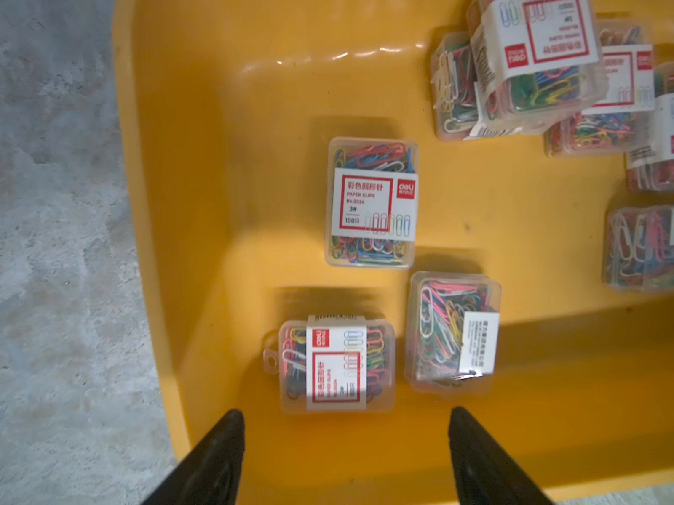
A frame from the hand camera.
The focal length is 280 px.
Is pixel (137, 409) in excess of 50 cm from the lens? No.
Is pixel (62, 316) in excess of 10 cm from the lens? Yes.
Is pixel (70, 133) in excess of 44 cm from the lens? No.
Is pixel (157, 168) in excess of 18 cm from the lens? No.
Is pixel (228, 349) in excess of 22 cm from the lens? No.
